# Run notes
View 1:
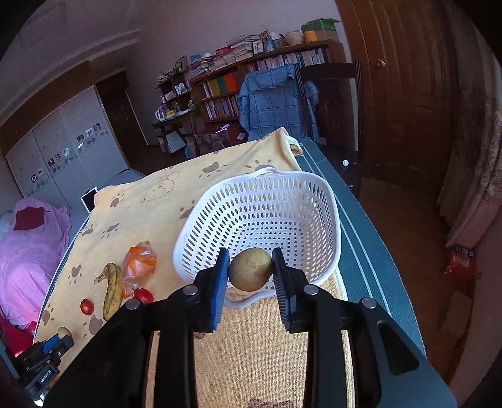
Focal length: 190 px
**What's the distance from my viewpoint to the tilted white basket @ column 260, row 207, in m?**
0.277 metres

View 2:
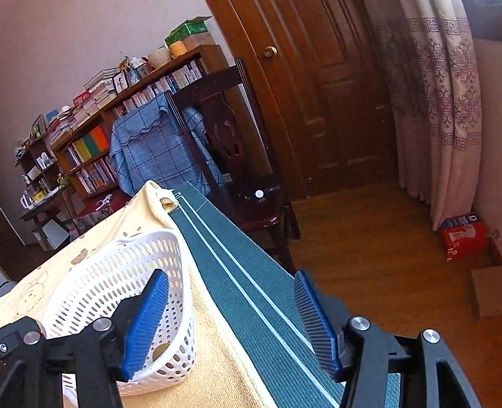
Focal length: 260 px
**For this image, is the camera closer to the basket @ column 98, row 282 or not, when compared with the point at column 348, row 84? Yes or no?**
Yes

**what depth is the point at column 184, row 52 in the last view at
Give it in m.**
1.096 metres

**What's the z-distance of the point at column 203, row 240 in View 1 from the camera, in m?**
0.234 metres

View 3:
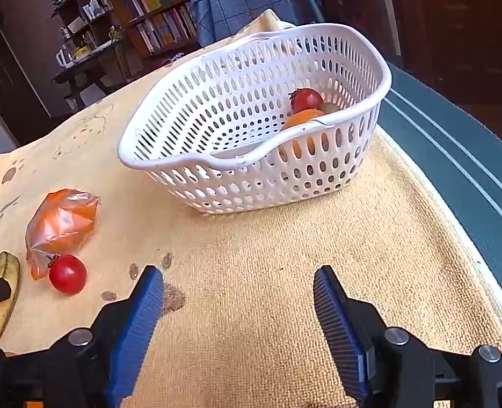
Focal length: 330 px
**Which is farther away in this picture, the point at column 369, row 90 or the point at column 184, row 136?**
The point at column 184, row 136

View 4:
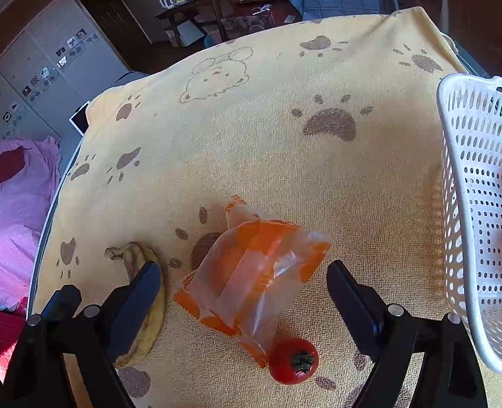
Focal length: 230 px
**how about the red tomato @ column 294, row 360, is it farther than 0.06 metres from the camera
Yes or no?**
Yes

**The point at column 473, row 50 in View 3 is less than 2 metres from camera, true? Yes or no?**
Yes

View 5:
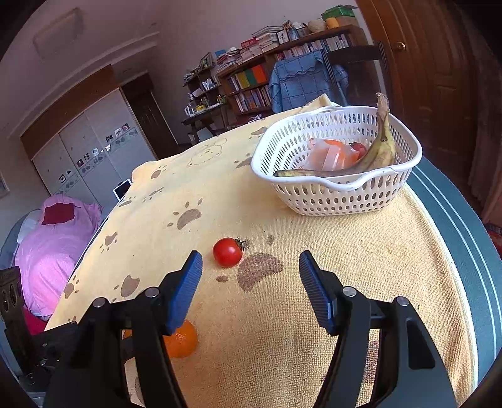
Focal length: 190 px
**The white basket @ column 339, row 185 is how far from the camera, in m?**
0.114 metres

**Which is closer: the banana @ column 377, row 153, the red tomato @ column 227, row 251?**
The banana

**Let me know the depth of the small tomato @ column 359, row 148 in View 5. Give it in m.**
0.213 metres

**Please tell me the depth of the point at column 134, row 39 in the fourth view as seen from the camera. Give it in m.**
3.498 metres

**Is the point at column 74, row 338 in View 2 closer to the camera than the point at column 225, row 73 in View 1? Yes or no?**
Yes

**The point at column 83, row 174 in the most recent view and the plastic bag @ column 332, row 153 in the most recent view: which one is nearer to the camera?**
The plastic bag @ column 332, row 153 in the most recent view

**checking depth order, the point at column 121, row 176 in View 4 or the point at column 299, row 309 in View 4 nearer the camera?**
The point at column 299, row 309 in View 4

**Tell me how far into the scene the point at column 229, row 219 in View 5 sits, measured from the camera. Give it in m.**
0.249 metres

